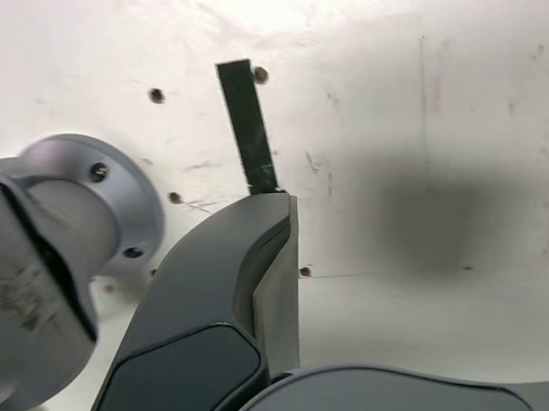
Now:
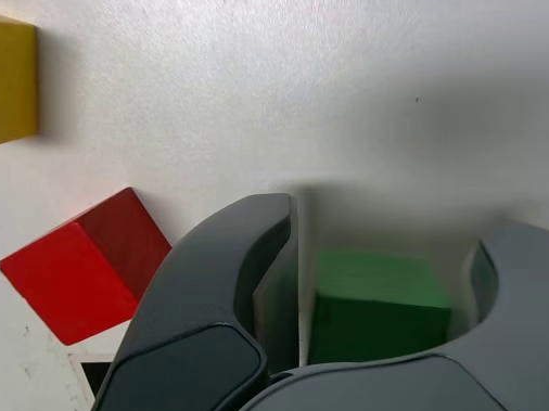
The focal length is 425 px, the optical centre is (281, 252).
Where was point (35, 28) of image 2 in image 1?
out of view
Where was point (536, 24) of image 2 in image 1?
out of view
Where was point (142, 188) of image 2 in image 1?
out of view
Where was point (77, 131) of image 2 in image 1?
out of view
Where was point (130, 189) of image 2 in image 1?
out of view
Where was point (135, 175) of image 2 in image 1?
out of view
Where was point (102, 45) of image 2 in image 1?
out of view
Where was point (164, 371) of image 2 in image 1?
on the gripper
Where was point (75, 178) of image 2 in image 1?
out of view
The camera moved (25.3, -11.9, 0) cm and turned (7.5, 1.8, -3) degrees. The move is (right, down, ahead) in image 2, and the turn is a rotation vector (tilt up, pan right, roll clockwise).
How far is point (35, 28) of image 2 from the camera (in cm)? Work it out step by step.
Match in image 1: out of view, so can't triangulate
Estimated depth ≈ 15.4 cm
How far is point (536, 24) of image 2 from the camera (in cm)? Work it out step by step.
Match in image 1: out of view, so can't triangulate
Estimated depth ≈ 13.6 cm
